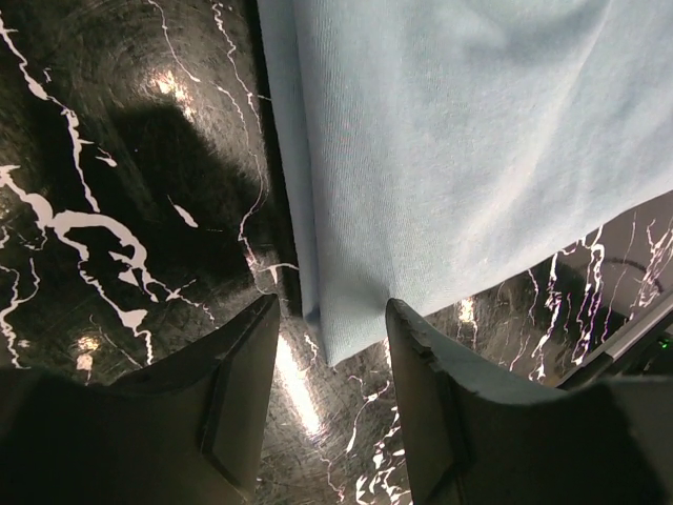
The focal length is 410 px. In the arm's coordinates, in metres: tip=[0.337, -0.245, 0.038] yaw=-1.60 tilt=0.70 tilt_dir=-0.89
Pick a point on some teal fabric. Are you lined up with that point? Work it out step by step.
Teal fabric: at (461, 137)
Going straight down, the gripper lands at: (321, 299)
Gap right in the picture ≈ 0.055 m
Gap up in the picture ≈ 0.058 m
Picture right, in the arm's axes = (cos(yaw), sin(yaw)) = (cos(-1.60), sin(-1.60)) = (-0.029, -1.000)
Picture up, in the arm's axes = (-sin(yaw), cos(yaw)) = (1.000, -0.029)
Move = gap right × picture right + gap up × picture up = 0.055 × (-0.029, -1.000) + 0.058 × (1.000, -0.029) = (0.056, -0.057) m
New position = tip + move = (0.337, -0.245) + (0.056, -0.057) = (0.393, -0.302) m
Length of the move = √(0.056² + (-0.057)²) = 0.080 m
Lined up (within 0.02 m)? 0.080 ≥ 0.02, so no
